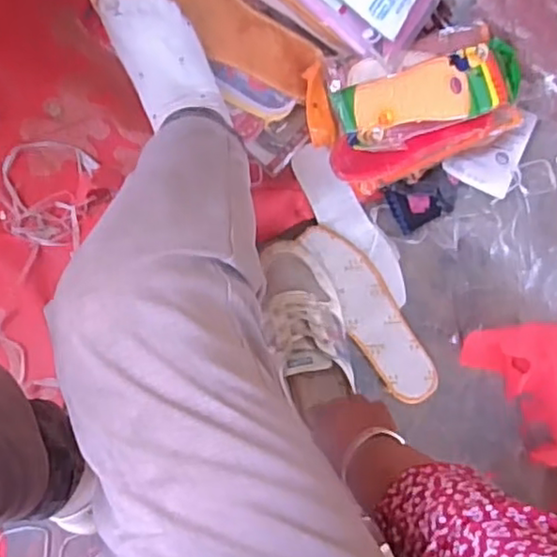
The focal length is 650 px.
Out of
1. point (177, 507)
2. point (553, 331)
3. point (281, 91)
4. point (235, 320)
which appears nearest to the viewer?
point (177, 507)

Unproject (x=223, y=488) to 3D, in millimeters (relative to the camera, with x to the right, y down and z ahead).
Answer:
(-29, 108, 334)

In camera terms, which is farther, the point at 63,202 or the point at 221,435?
the point at 63,202

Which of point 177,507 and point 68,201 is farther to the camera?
point 68,201

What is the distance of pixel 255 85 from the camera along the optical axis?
729mm

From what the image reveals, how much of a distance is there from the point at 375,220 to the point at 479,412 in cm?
25.6

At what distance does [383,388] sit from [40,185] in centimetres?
46.2

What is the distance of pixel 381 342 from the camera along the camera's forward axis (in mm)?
766

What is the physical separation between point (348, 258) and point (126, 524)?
0.467 meters

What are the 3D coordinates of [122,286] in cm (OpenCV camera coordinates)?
(-8.4, 0.4, 34.4)

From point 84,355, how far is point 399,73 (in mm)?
516

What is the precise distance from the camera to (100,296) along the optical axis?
1.118 feet

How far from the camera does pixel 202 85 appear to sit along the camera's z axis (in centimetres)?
68.2

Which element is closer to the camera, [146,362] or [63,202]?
[146,362]

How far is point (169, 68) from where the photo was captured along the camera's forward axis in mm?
659

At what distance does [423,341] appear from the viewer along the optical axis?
776 mm

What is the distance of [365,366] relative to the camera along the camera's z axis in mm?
764

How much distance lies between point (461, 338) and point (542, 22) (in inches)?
13.87

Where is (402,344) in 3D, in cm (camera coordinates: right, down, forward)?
(14.3, 7.7, 77.0)

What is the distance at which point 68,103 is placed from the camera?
75.5 cm

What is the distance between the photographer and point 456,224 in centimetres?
78.7

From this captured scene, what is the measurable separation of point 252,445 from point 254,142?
1.612 feet

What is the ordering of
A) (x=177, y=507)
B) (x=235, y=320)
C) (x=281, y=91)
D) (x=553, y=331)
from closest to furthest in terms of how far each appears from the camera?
(x=177, y=507), (x=235, y=320), (x=281, y=91), (x=553, y=331)
